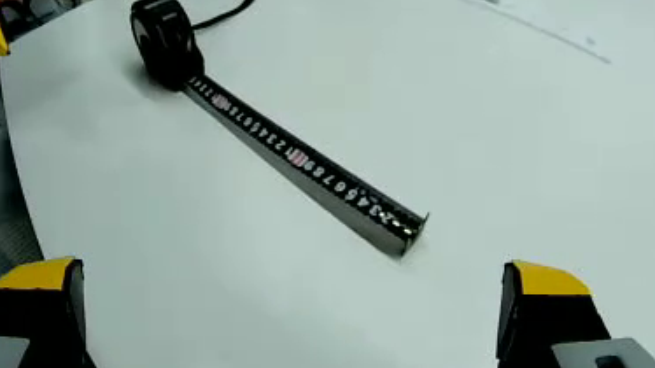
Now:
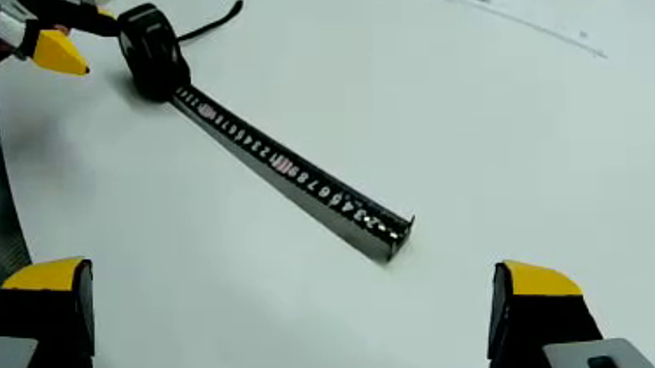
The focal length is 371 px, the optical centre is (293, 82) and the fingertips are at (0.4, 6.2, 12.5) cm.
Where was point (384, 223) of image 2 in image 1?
[398, 219]
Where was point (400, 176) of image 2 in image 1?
[412, 175]
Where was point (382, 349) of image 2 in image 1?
[394, 345]
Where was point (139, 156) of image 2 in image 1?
[151, 145]
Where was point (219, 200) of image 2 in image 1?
[228, 192]
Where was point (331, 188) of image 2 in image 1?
[347, 183]
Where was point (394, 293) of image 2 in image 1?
[405, 290]
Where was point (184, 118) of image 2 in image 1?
[198, 108]
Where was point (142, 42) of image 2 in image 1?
[157, 31]
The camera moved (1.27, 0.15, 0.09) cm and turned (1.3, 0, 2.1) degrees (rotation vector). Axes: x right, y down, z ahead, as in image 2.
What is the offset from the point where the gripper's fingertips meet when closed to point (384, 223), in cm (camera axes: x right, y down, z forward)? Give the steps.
Match in image 1: (398, 219)
Lens distortion: too large to triangulate
Depth by eye ~ 20.8 cm
Right of the camera ~ 5.5 cm
Down from the camera ~ 8.5 cm
Offset = (right, down, depth) - fingertips = (5.5, 8.5, 20.8) - (0.4, 6.2, 12.5) = (5.1, 2.3, 8.3) cm
Would the fingertips close on that exact spot? no
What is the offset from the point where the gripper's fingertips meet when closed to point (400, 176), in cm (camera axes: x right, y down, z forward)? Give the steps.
Match in image 1: (412, 175)
Lens distortion: too large to triangulate
Depth by eye ~ 25.1 cm
Right of the camera ~ 7.6 cm
Down from the camera ~ 6.7 cm
Offset = (right, down, depth) - fingertips = (7.6, 6.7, 25.1) - (0.4, 6.2, 12.5) = (7.2, 0.5, 12.6) cm
Would the fingertips close on that exact spot? no
